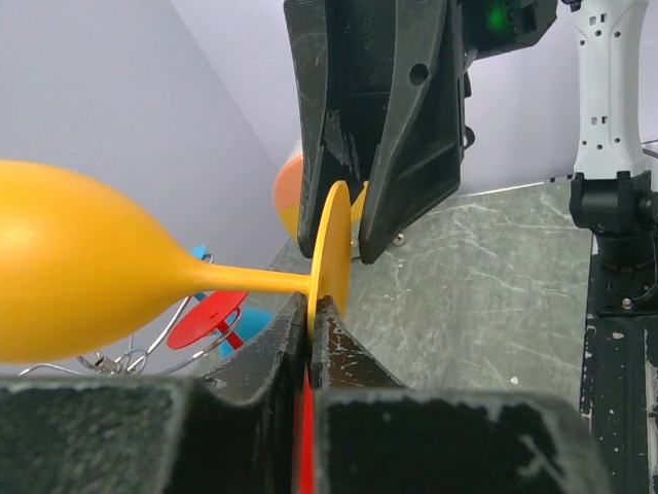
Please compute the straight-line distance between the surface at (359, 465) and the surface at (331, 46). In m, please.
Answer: 0.203 metres
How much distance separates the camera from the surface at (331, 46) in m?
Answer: 0.203 metres
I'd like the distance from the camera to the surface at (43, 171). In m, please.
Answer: 0.159 metres
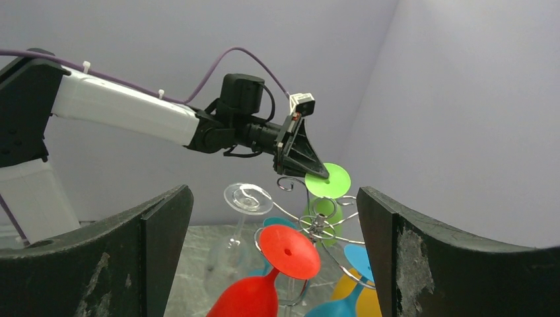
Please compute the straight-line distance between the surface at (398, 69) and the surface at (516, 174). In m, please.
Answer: 0.430 metres
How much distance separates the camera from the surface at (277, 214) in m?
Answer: 1.017 metres
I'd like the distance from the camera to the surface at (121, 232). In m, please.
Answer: 0.086 metres
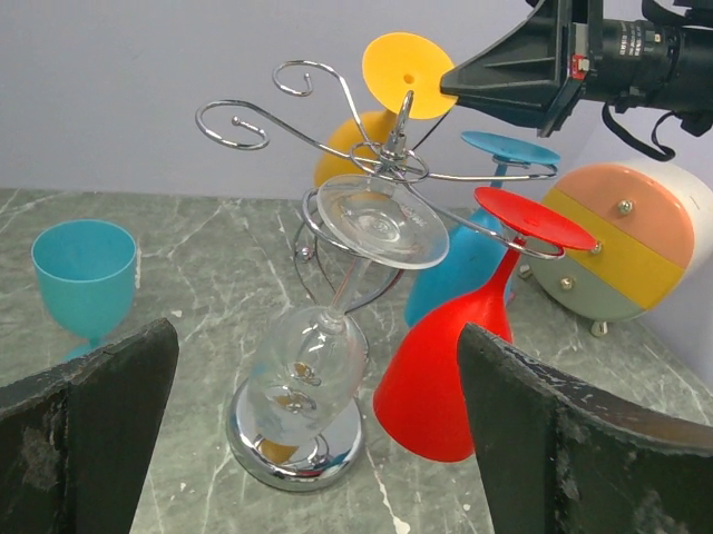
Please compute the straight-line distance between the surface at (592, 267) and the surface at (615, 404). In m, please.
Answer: 0.744 metres
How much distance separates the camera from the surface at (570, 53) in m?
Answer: 0.337 metres
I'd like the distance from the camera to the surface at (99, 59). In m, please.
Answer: 0.627 metres
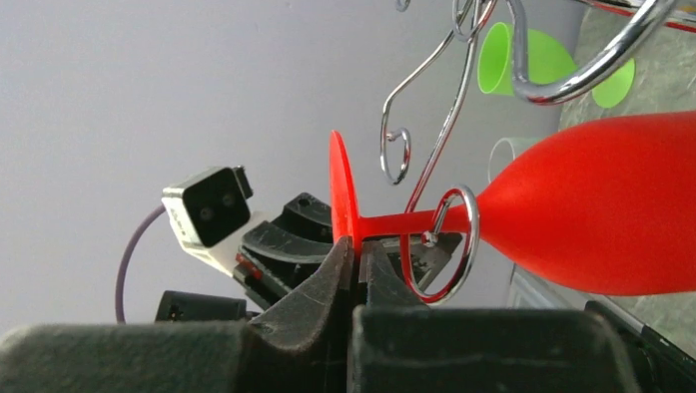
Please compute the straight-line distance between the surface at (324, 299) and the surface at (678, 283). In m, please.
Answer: 0.149 metres
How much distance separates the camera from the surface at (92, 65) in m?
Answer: 0.576 metres
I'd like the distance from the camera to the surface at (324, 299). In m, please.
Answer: 0.089 metres
